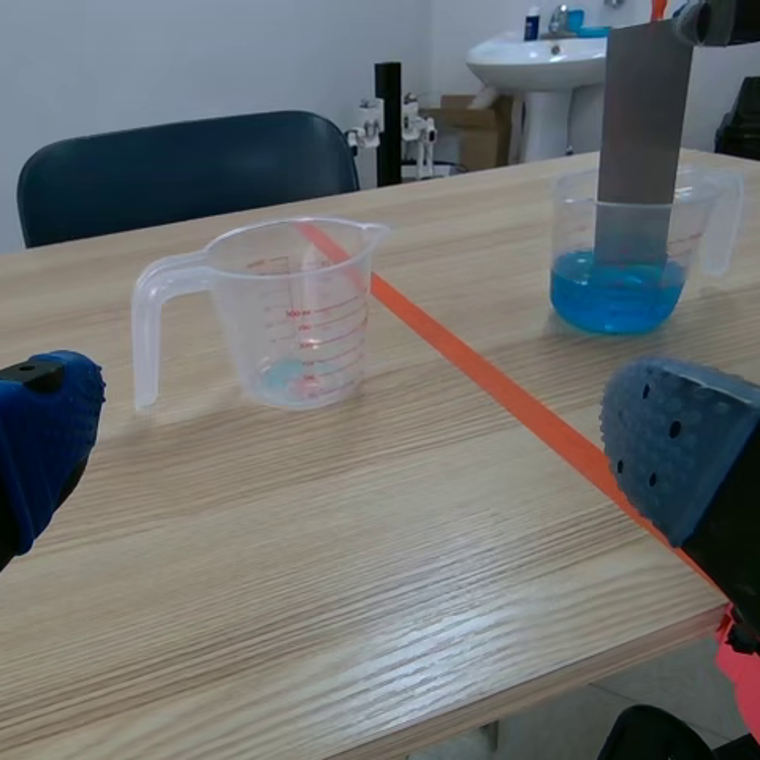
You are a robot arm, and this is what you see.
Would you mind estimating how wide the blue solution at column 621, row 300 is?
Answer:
43 millimetres
